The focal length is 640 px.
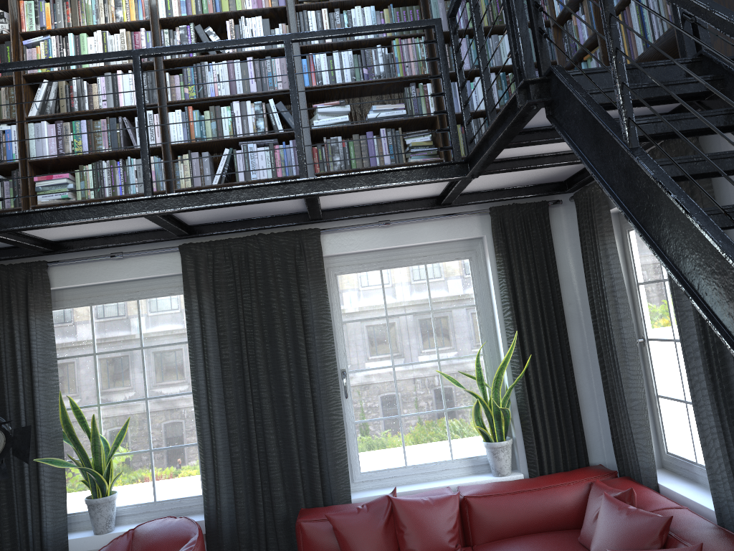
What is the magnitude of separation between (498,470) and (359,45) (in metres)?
2.97

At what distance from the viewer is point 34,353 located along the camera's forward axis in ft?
13.5

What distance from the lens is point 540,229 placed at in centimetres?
432

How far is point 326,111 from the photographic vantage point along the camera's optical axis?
4.17 metres

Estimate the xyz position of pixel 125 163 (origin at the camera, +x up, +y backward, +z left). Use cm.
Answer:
(57, -415, 158)

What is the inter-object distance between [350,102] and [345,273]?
1202 millimetres

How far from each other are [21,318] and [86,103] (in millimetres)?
1447

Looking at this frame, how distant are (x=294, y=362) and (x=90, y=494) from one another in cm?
163

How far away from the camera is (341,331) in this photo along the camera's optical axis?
439cm

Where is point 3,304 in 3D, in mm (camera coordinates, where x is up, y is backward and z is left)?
(-351, -4093, 2344)

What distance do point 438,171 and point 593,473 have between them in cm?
211

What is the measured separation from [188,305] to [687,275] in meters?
3.27

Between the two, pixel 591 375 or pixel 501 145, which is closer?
pixel 501 145

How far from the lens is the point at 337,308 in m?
4.41

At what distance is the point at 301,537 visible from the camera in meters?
3.75

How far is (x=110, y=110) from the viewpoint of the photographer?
13.5ft

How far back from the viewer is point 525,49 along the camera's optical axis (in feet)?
7.80

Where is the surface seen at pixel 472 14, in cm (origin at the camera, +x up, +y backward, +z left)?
(112, -301, -50)

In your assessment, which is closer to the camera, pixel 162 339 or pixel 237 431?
pixel 237 431

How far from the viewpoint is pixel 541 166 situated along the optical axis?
3.49 metres

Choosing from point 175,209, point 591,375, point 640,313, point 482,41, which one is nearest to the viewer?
point 482,41

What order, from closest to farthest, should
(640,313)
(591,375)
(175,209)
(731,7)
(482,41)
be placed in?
1. (731,7)
2. (482,41)
3. (175,209)
4. (640,313)
5. (591,375)

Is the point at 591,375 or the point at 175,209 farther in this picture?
the point at 591,375
